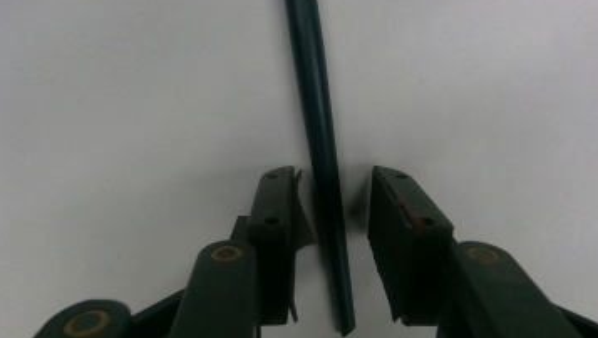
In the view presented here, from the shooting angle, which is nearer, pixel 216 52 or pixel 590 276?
pixel 216 52

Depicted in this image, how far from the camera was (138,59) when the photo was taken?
0.09 metres

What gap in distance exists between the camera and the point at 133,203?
105 mm

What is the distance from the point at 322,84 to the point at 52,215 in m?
0.09

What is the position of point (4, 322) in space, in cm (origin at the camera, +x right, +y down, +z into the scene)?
(-9.3, 4.9, 11.3)

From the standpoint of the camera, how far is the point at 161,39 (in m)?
0.09

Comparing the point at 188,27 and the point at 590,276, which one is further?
the point at 590,276

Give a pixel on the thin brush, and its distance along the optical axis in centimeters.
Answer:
[322,154], 10.0 centimeters

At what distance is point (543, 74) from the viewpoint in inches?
3.88

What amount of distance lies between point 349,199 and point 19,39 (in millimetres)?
96

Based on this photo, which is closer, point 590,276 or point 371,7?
point 371,7

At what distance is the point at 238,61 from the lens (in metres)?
0.10

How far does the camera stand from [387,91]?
0.323ft

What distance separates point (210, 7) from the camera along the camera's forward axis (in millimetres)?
92

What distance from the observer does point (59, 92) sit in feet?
0.32

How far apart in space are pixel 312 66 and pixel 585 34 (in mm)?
73

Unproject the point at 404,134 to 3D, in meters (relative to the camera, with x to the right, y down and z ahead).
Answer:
(0.029, -0.010, 0.102)

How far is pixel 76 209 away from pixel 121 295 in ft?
0.10
